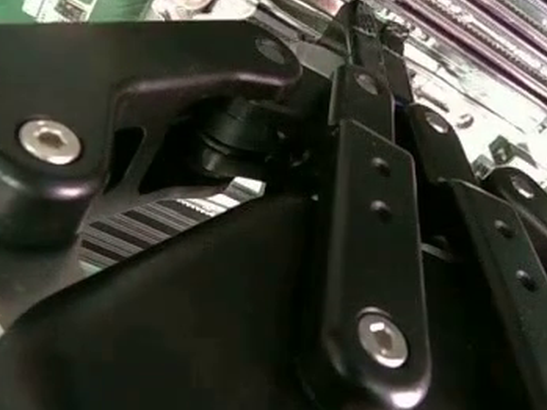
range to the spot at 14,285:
74 mm.
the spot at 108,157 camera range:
80 mm.
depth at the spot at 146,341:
66 mm.
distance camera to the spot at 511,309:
85 mm.
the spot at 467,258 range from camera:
97 mm.
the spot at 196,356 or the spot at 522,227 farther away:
The spot at 522,227.
